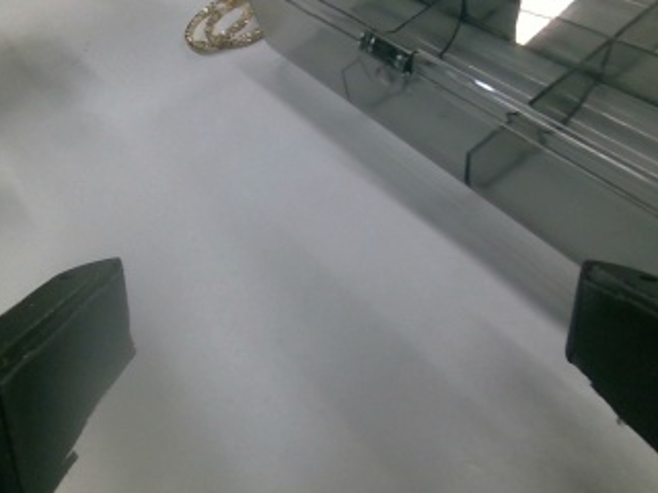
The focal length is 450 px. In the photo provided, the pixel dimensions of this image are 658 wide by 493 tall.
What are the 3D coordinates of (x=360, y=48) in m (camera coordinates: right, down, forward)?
(0.010, -0.061, 0.137)

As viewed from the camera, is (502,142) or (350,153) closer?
(502,142)

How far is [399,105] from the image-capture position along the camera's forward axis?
14.4cm

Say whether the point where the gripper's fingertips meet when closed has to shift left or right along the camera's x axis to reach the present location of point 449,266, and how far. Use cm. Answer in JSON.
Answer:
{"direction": "right", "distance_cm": 3.4}

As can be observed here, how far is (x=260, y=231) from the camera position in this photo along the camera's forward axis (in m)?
0.162

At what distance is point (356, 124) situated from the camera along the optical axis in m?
0.178

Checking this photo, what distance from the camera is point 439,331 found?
0.130m

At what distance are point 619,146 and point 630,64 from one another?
26 millimetres

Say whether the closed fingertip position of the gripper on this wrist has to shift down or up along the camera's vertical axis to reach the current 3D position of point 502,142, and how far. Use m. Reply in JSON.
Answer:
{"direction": "up", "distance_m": 0.034}

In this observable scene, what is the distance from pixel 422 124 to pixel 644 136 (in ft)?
0.234

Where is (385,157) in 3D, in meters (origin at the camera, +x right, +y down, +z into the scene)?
(0.021, -0.033, 0.167)

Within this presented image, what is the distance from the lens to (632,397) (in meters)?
0.078

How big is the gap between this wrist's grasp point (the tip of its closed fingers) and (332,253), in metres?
0.039

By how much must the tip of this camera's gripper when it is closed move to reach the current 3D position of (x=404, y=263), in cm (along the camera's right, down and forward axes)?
(2.0, -0.3, 3.1)

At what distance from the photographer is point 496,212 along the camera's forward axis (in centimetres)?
14.6

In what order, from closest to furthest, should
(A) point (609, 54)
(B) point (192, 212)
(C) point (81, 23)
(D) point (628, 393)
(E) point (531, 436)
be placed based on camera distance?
(D) point (628, 393) → (E) point (531, 436) → (A) point (609, 54) → (B) point (192, 212) → (C) point (81, 23)

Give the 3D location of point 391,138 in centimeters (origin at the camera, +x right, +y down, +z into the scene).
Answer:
(2.4, -4.1, 17.1)

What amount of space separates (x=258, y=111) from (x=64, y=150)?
0.329 ft

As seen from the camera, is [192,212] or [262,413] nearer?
[262,413]

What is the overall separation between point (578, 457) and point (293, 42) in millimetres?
168

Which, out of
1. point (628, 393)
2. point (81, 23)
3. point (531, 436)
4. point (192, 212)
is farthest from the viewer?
point (81, 23)

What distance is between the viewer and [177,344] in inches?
5.72

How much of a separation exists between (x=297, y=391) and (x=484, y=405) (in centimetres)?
5.1

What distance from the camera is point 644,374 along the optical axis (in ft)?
0.245

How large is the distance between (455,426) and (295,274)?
66 mm

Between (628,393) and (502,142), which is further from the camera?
(502,142)

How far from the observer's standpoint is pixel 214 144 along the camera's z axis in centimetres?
19.0
